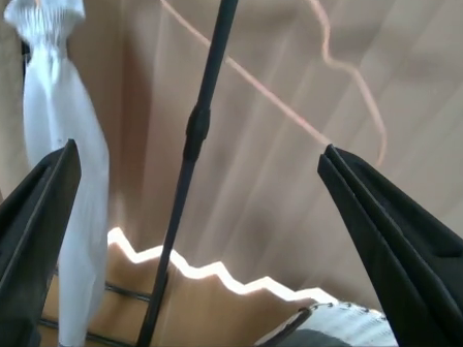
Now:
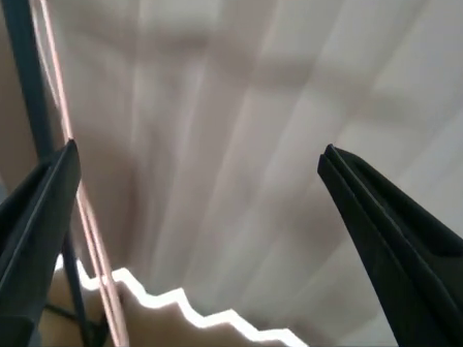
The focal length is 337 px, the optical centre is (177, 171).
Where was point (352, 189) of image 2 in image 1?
on the gripper
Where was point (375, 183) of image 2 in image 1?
on the gripper
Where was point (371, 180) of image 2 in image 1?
on the gripper
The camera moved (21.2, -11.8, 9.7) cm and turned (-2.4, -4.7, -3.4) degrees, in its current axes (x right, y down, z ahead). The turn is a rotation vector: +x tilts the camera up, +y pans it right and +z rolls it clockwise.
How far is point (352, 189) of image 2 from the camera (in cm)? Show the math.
Same point in image 1: it moves with the camera, so can't triangulate
Estimated depth ≈ 12.1 cm
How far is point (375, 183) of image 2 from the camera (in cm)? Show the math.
Same point in image 1: it moves with the camera, so can't triangulate
Estimated depth ≈ 11.9 cm
